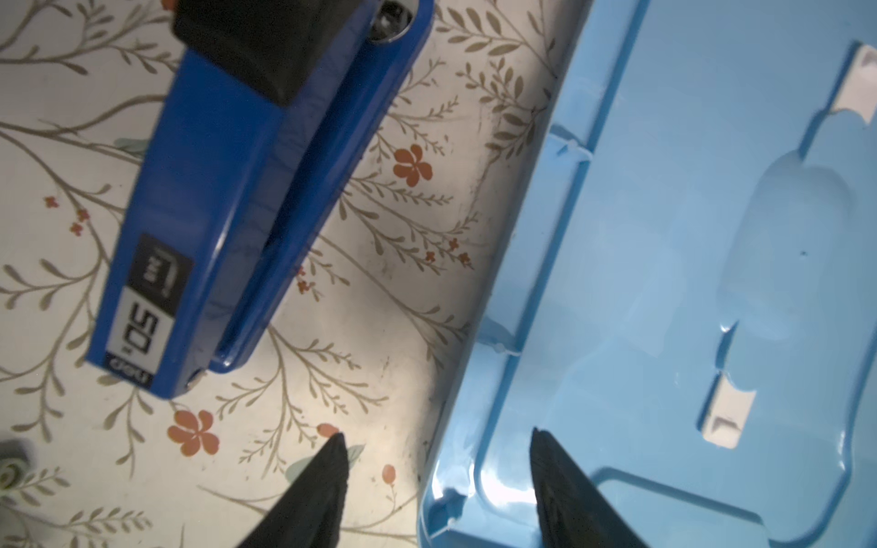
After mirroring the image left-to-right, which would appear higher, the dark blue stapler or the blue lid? the dark blue stapler
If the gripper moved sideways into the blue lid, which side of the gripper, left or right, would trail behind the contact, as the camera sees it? left
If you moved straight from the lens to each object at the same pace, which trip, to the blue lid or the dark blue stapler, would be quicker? the dark blue stapler
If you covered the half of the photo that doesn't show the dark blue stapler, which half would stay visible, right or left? left
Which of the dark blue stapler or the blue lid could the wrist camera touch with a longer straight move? the blue lid
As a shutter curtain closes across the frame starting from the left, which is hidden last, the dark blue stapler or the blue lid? the blue lid
